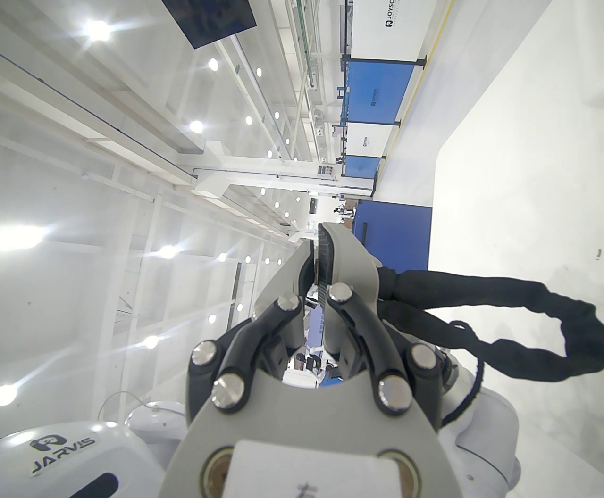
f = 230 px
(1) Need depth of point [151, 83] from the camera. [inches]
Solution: 113.7 inches
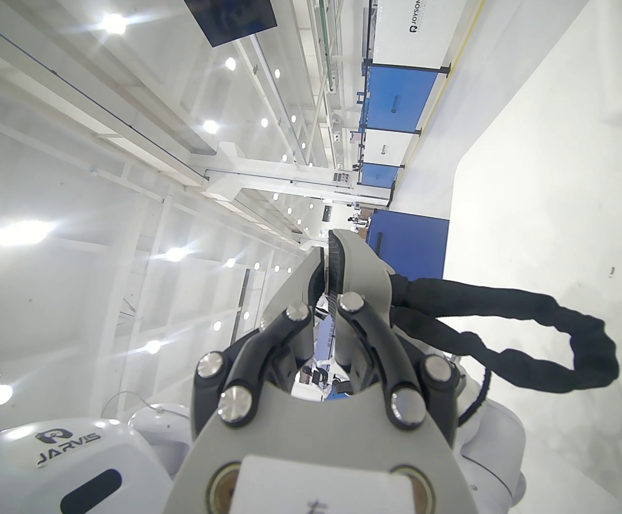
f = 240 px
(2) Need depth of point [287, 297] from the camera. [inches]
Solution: 3.9 inches
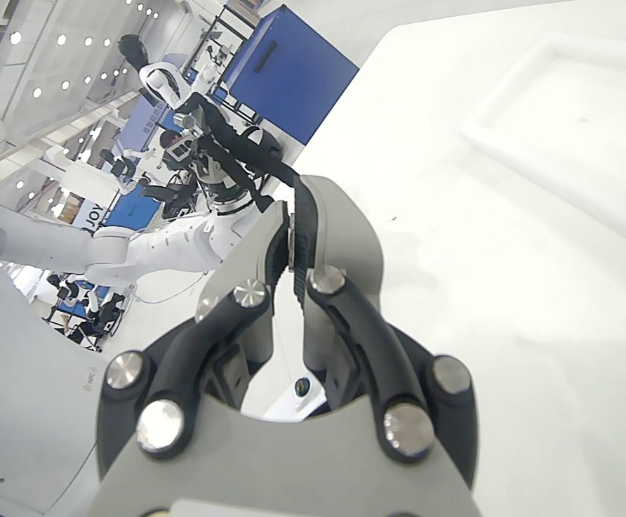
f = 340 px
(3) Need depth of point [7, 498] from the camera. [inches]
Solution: 14.4 inches
